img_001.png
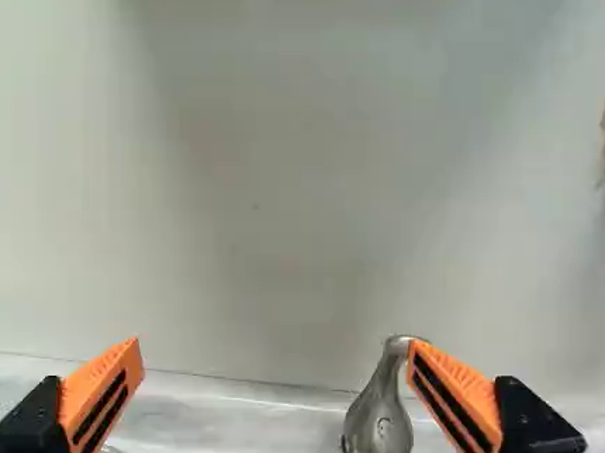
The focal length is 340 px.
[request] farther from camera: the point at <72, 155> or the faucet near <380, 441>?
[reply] The point at <72, 155>.
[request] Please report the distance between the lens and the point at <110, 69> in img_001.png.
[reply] Approximately 23.3 centimeters.
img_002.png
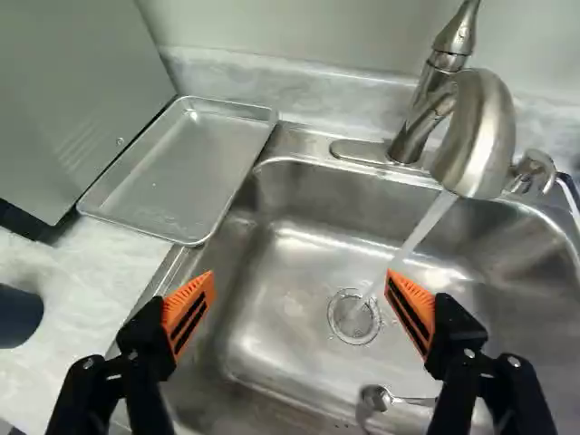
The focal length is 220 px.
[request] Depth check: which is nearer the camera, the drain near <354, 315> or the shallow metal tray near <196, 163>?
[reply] The shallow metal tray.
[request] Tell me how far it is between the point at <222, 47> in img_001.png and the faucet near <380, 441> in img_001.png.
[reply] Approximately 27.4 centimeters.
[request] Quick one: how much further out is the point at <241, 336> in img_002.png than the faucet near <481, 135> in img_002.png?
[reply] Approximately 29.2 centimeters.
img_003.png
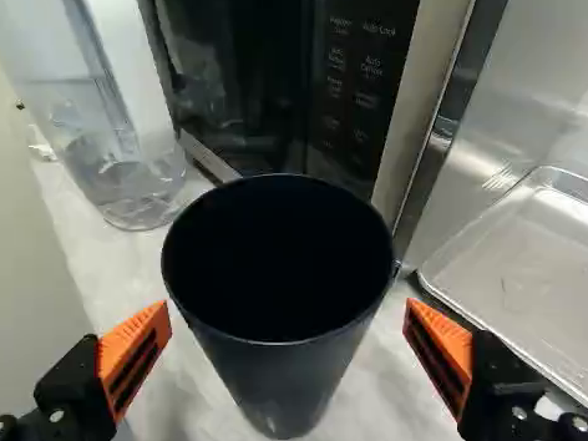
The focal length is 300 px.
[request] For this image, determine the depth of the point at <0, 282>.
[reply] Approximately 62.9 centimeters.
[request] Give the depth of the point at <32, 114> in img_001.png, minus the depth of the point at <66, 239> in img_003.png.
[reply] -9.5 centimeters.
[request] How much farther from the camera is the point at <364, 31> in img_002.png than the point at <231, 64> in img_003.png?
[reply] 8.0 centimeters.
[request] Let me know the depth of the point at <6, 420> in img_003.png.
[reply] Approximately 9.5 centimeters.
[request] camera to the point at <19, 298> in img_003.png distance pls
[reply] Approximately 67.5 centimeters.
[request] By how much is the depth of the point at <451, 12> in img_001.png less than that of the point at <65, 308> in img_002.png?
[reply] 6.2 centimeters.
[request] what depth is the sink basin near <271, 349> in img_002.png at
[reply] Approximately 43.3 centimeters.
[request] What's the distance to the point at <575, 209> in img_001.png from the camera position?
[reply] Approximately 25.6 centimeters.
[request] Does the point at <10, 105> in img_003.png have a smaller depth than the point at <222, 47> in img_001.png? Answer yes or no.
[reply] No.
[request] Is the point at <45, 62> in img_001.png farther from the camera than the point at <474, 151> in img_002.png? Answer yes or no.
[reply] Yes.
